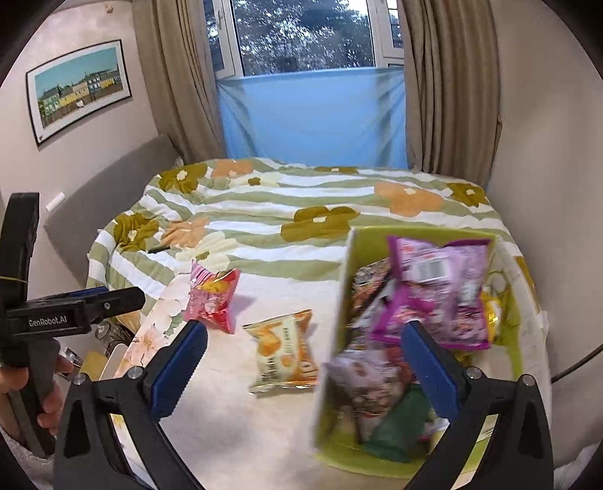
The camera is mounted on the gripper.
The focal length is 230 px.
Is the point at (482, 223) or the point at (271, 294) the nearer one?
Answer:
The point at (271, 294).
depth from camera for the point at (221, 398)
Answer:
About 0.280 m.
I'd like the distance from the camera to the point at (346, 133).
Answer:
About 1.296 m.
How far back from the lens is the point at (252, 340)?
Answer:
About 0.353 m.
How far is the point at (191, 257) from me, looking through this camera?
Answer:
About 0.852 m.
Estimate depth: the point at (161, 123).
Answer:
About 1.215 m.
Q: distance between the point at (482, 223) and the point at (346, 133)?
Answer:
About 0.976 m.
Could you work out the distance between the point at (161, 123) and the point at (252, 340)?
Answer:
About 1.666 m.
